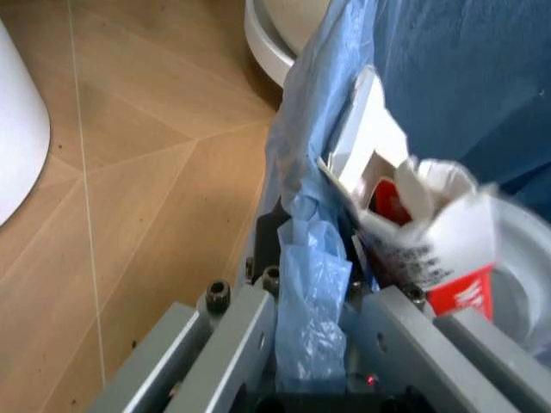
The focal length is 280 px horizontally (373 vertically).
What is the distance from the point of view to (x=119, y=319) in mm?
405

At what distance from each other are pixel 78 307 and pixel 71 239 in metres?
0.089

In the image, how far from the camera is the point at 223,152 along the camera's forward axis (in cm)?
55.0

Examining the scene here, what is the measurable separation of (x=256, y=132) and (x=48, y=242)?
38.5cm

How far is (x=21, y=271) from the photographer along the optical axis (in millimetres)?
411

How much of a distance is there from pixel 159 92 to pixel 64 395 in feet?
1.423

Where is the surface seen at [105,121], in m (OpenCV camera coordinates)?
(-0.327, -0.127, 0.539)

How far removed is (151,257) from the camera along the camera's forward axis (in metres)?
0.448

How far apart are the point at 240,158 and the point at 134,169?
0.639ft

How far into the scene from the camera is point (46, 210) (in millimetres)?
453

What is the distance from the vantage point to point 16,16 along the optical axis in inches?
24.19

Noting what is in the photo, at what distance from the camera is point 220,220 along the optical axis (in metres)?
0.492

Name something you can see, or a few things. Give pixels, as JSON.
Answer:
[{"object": "crumpled carton", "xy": [430, 233]}, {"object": "liner", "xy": [306, 301]}]

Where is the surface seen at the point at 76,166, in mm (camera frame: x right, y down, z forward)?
(-351, -56, 492)

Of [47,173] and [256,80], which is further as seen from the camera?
[256,80]

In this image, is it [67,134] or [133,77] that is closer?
[67,134]

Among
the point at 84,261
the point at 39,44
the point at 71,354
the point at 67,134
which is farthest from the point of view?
the point at 39,44

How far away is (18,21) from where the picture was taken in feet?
2.004
